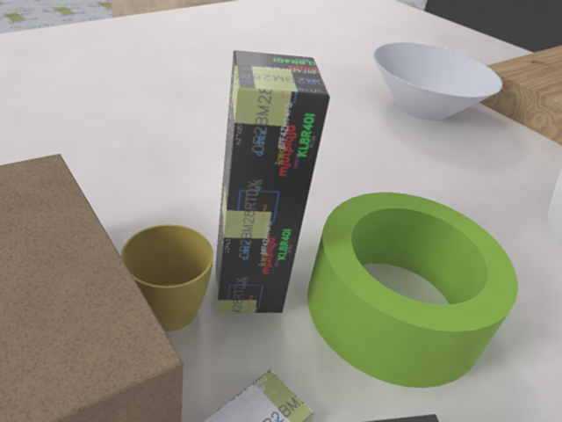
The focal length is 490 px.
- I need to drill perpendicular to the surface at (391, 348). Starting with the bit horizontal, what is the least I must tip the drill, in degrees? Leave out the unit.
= 0
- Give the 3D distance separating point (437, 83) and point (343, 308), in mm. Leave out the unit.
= 387
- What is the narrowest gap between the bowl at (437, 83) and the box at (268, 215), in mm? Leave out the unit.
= 241
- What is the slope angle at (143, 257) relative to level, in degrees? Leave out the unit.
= 83
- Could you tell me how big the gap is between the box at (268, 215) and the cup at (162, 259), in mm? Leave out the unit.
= 4
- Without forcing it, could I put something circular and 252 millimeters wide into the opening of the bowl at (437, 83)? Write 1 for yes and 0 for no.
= 0
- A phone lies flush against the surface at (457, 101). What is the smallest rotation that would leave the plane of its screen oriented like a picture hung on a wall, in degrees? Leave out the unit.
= 39
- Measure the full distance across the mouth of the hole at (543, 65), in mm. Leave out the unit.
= 30
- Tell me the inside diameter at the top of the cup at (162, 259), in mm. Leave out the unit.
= 44
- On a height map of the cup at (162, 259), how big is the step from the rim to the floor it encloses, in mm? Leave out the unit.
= 40
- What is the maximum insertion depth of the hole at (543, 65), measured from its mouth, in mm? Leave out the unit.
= 3
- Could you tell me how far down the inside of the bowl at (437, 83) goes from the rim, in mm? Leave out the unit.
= 44
